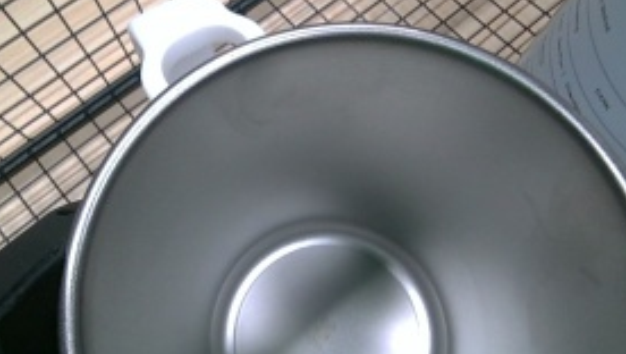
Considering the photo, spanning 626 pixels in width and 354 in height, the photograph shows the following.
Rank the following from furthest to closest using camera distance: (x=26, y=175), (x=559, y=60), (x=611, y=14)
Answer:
(x=26, y=175) → (x=559, y=60) → (x=611, y=14)

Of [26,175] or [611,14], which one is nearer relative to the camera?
[611,14]

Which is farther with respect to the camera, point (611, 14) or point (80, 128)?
point (80, 128)

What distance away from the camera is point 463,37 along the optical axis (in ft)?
0.71

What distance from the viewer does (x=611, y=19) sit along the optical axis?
0.12 m

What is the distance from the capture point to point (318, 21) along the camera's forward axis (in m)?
0.22

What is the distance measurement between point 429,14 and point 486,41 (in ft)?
0.09

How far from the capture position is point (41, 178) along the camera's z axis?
0.622 feet

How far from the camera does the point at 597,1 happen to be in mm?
121

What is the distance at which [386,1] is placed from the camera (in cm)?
22.1

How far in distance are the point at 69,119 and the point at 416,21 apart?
0.15 meters

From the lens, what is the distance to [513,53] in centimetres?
21.6

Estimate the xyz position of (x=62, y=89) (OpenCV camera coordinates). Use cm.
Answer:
(-10.4, -3.6, 20.3)

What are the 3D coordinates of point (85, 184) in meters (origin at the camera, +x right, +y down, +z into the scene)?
(-0.089, 0.003, 0.190)

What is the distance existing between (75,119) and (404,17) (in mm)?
145

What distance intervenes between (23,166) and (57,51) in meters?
0.05

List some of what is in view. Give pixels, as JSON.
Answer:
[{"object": "cup", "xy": [334, 259]}]

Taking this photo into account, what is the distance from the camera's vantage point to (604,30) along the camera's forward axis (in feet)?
0.39
